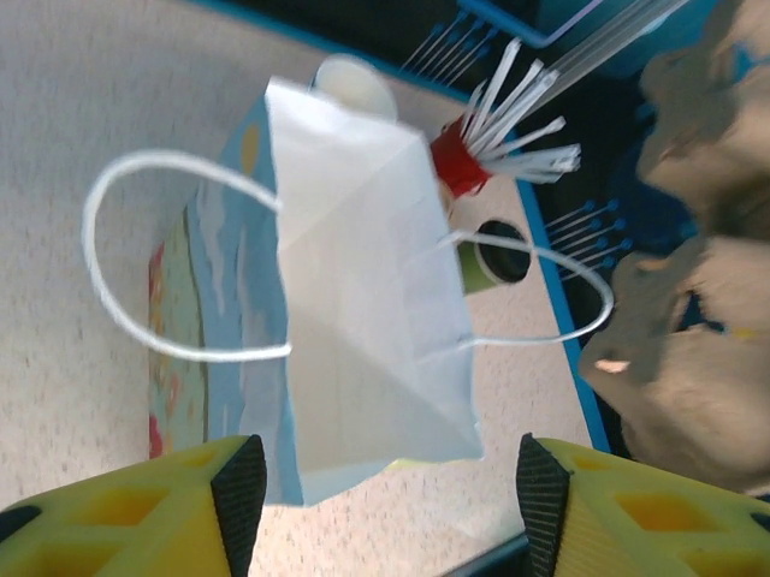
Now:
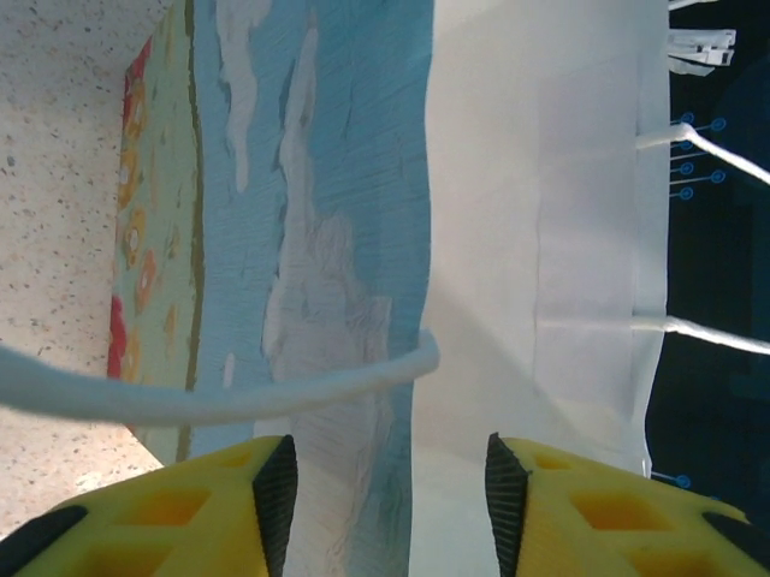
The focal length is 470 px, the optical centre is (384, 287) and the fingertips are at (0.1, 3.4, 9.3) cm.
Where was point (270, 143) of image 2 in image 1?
[231, 286]
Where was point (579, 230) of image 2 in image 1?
[420, 301]
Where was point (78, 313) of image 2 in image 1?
[127, 431]
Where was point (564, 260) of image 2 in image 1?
[417, 320]
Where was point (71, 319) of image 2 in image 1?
[122, 436]
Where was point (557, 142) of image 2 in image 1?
[404, 253]
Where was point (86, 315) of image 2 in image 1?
[132, 432]
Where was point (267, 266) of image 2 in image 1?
[237, 349]
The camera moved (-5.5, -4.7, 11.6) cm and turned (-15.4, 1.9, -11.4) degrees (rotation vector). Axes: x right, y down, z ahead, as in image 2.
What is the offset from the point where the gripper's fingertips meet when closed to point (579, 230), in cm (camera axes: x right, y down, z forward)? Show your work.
In image 1: (420, 301)
Lens distortion: small
Corrected for the turn = (420, 301) rotated by (15.4, -1.9, 11.4) degrees = (414, 179)
Disparity in x = 414 - 579 = -165 px
Pixels from centre = 414 - 384 = 30 px
Depth = (focal length · move right - pixels from centre · move ahead) / disparity = (470 · (-5.5) - 30 · 11.6) / (-165) = (-2585 - 348) / (-165) = -2933 / (-165) = 17.8 cm
Right of the camera = (x - centre x) · depth / focal length = (579 - 384) · 17.8 / 470 = 7.4 cm
Down from the camera = (y - centre y) · depth / focal length = (230 - 287) · 17.8 / 470 = -2.2 cm
Offset = (right, down, depth) - fingertips = (7.4, -2.2, 17.8) - (0.1, 3.4, 9.3) = (7.3, -5.6, 8.5) cm
If I closed now, would that point be between the fingertips? no
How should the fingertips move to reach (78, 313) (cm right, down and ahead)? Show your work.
In image 1: (127, 431)
Lens distortion: small
Corrected for the turn = (127, 431) rotated by (15.4, -1.9, 11.4) degrees = (104, 249)
Disparity in y = 249 - 313 = -64 px
Pixels from centre = 249 - 287 = -38 px
Depth = (focal length · move down - pixels from centre · move ahead) / disparity = (470 · (-4.7) - (-38) · 11.6) / (-64) = (-2209 - (-440.8)) / (-64) = -1768.2 / (-64) = 27.6 cm
Right of the camera ≈ -18.2 cm
Down from the camera ≈ 1.5 cm
Offset = (right, down, depth) - fingertips = (-18.2, 1.5, 27.6) - (0.1, 3.4, 9.3) = (-18.3, -1.9, 18.3) cm
If I closed now, would that point be between the fingertips? no
